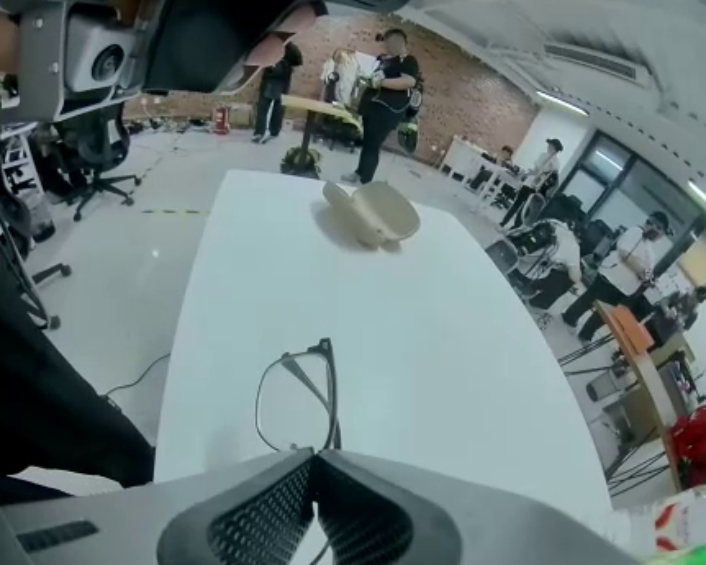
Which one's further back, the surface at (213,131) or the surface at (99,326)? surface at (213,131)
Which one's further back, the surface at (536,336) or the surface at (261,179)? surface at (261,179)
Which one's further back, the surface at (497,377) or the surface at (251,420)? surface at (497,377)
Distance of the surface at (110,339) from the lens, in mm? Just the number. 768
